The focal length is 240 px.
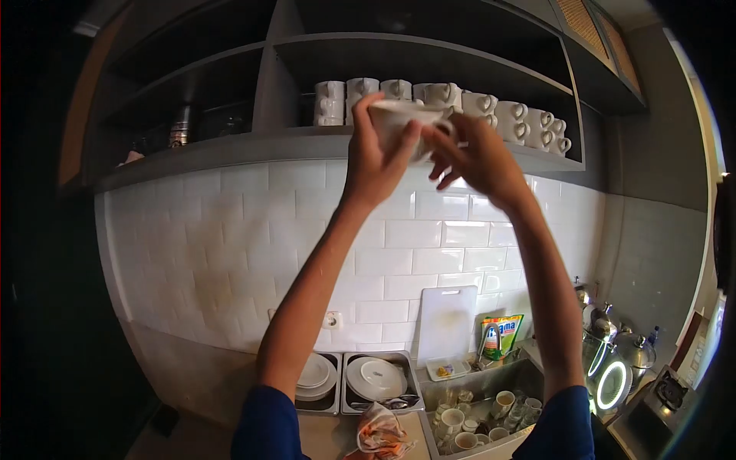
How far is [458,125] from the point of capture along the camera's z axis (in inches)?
8.38

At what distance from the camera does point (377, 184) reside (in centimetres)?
24.8

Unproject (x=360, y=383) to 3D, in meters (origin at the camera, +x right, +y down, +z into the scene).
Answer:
(-0.037, 0.502, 0.693)

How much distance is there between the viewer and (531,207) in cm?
17.8

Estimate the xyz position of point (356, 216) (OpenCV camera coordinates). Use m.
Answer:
(-0.017, -0.022, 0.256)

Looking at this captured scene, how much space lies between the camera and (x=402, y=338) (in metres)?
0.881

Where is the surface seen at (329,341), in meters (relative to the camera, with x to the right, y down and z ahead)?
(-0.167, 0.419, 0.866)

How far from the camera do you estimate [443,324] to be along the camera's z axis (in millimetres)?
861

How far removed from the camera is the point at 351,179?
26.0 centimetres

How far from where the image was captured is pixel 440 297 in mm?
848

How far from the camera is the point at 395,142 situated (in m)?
0.229

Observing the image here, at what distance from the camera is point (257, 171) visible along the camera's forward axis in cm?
72.3
